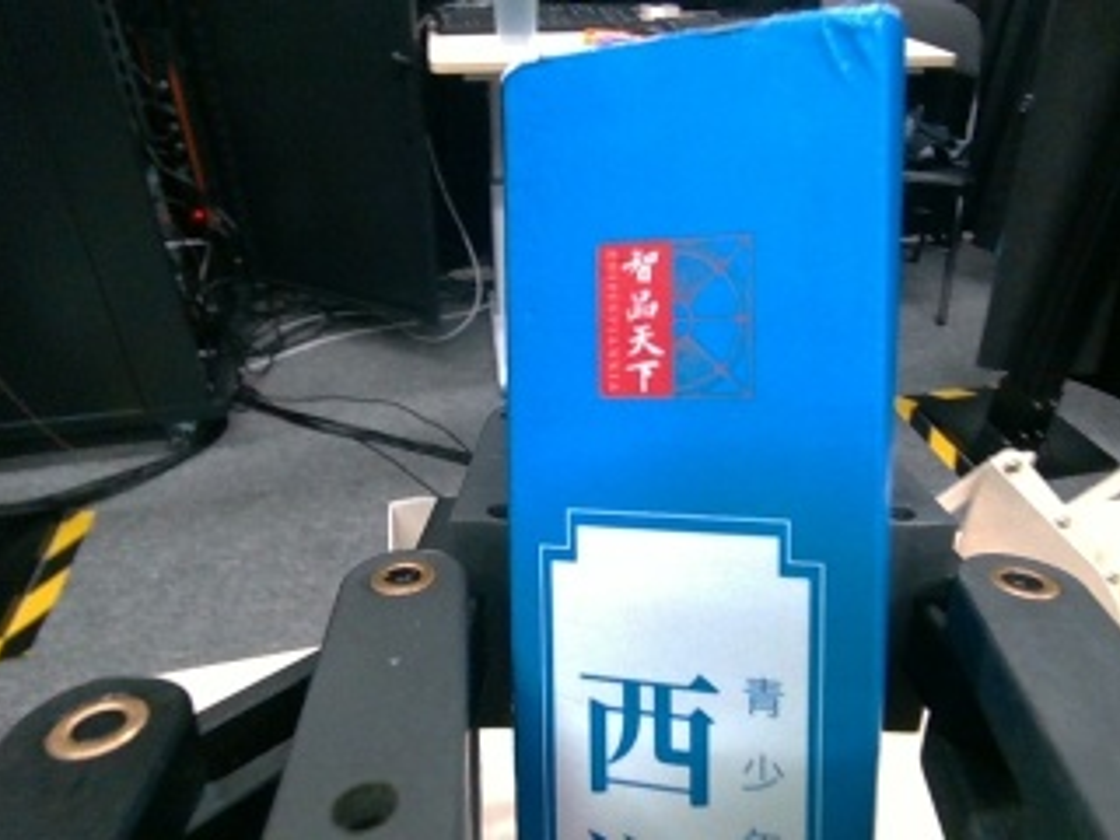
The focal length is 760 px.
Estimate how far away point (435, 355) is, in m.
1.867
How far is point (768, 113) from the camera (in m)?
0.062
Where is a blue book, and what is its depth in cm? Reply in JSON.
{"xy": [698, 435], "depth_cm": 6.8}
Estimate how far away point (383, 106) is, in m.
1.554
